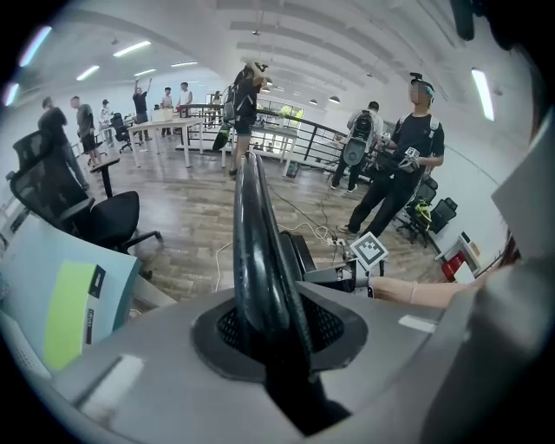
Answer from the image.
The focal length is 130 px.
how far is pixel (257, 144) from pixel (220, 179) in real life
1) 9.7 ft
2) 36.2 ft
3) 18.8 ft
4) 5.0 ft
4
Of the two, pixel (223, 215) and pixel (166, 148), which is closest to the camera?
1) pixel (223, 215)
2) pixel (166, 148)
1
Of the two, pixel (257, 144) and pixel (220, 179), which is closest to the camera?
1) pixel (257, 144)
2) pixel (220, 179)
2
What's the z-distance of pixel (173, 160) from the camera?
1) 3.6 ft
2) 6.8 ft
2
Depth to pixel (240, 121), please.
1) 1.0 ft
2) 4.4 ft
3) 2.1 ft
2
